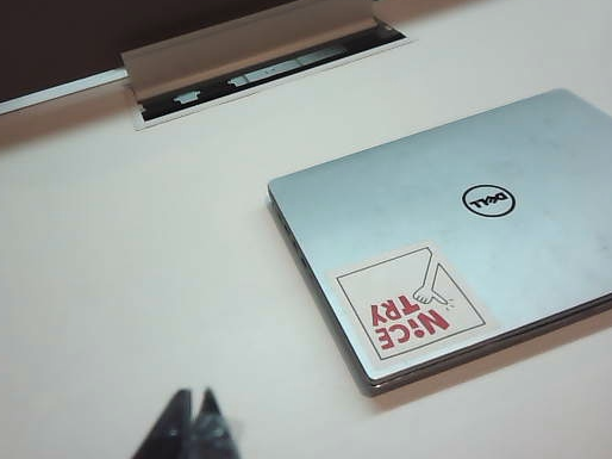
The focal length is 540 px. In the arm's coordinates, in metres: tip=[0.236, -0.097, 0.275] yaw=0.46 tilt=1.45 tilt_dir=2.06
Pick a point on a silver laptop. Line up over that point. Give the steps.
Silver laptop: at (456, 240)
Going straight down, the gripper lands: below the picture
Offset right in the picture ~ 0.129 m
Offset up in the picture ~ 0.270 m
Picture right, in the arm's axes = (cos(yaw), sin(yaw)) = (cos(0.46), sin(0.46)) = (0.896, 0.444)
Picture up, in the arm's axes = (-sin(yaw), cos(yaw)) = (-0.444, 0.896)
Move = offset right * picture right + offset up * picture up = 0.129 * (0.896, 0.444) + 0.270 * (-0.444, 0.896) = (-0.004, 0.299) m
Goal = tip + move = (0.236, -0.097) + (-0.004, 0.299) = (0.232, 0.202) m
Distance to move = sqrt((-0.004)**2 + 0.299**2) = 0.299 m
Lined up already (within 0.02 m)? 0.299 >= 0.02, so no
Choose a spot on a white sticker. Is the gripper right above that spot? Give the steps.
White sticker: at (411, 304)
Going straight down, the gripper lands: below the picture
Offset right in the picture ~ 0.082 m
Offset up in the picture ~ 0.214 m
Picture right, in the arm's axes = (cos(yaw), sin(yaw)) = (cos(0.46), sin(0.46)) = (0.896, 0.444)
Picture up, in the arm's axes = (-sin(yaw), cos(yaw)) = (-0.444, 0.896)
Move = offset right * picture right + offset up * picture up = 0.082 * (0.896, 0.444) + 0.214 * (-0.444, 0.896) = (-0.022, 0.228) m
Goal = tip + move = (0.236, -0.097) + (-0.022, 0.228) = (0.214, 0.131) m
Distance to move = sqrt((-0.022)**2 + 0.228**2) = 0.229 m
Lined up (within 0.02 m)? 0.229 >= 0.02, so no
